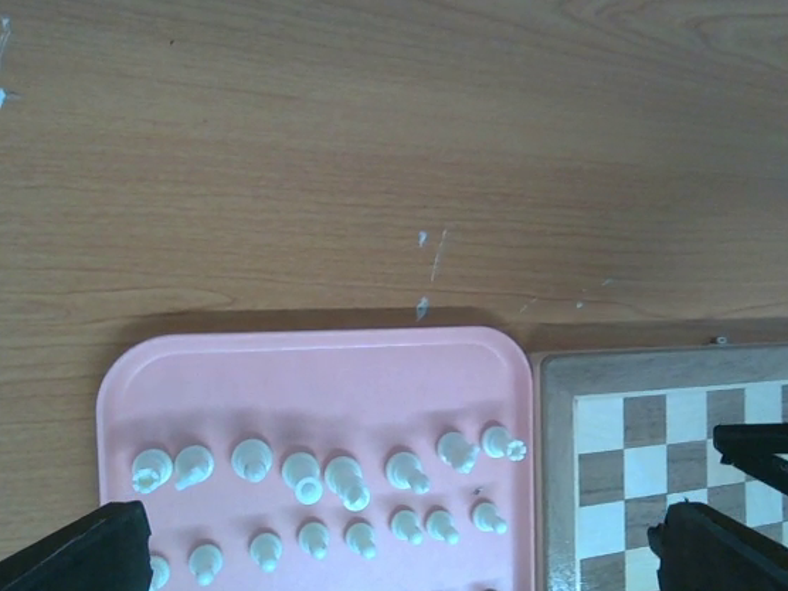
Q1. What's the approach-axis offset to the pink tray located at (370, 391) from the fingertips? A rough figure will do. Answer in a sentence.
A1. Along the gripper's pointing direction, the pink tray located at (370, 391) lies ahead of the fingertips by 18 centimeters.

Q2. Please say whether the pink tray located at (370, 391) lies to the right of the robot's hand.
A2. No

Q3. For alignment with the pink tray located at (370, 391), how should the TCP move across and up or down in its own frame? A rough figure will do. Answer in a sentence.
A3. The sideways and vertical offset from the gripper's axis to the pink tray located at (370, 391) is 2 centimeters left and 8 centimeters down.

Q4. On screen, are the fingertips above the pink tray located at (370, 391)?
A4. No.

